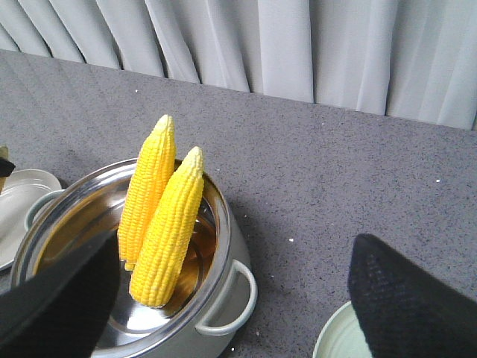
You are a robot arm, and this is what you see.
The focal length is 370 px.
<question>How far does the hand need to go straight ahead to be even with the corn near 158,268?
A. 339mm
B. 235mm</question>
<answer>B</answer>
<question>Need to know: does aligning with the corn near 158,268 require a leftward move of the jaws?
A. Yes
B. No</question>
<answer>A</answer>
